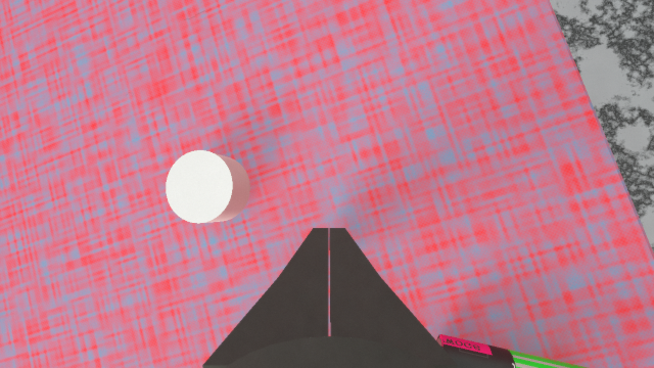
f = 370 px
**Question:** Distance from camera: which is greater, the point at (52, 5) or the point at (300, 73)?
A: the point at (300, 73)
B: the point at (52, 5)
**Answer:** B

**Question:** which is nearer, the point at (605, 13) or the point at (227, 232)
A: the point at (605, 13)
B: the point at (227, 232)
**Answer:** B

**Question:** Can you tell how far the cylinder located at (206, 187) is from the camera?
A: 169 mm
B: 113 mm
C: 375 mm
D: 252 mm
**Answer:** A

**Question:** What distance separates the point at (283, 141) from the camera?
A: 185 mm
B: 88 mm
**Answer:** A

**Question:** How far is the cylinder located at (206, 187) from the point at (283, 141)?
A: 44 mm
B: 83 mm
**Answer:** A

